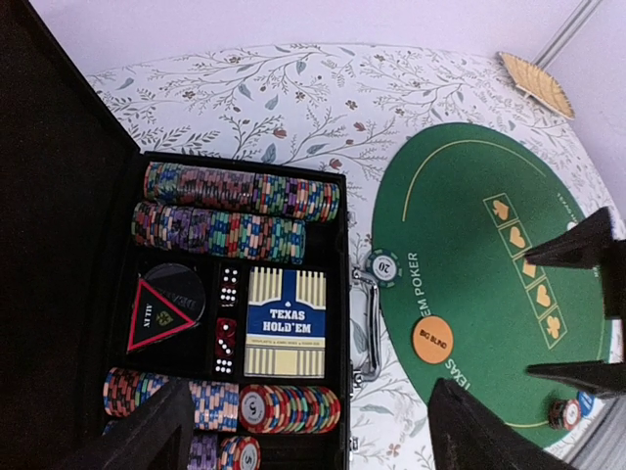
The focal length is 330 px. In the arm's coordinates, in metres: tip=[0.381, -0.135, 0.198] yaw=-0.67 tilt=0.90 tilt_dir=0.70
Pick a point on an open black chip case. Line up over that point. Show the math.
Open black chip case: at (59, 245)
Going straight down, the gripper lands at: (260, 385)
Gap right in the image ≈ -0.159 m
Gap up in the image ≈ 0.080 m
Image right, in the arm's axes = (cos(yaw), sin(yaw)) = (cos(-0.67), sin(-0.67)) = (0.784, -0.621)
Image up, in the arm's axes = (-sin(yaw), cos(yaw)) = (0.621, 0.784)
Move = gap right × image right + gap up × image up = -0.159 × (0.784, -0.621) + 0.080 × (0.621, 0.784) = (-0.075, 0.161) m
Target = tip + move = (0.381, -0.135) + (-0.075, 0.161) = (0.306, 0.026) m
Length of the move = √((-0.075)² + 0.161²) = 0.178 m
Lined up before moving (within 0.02 m)? 0.178 ≥ 0.02, so no
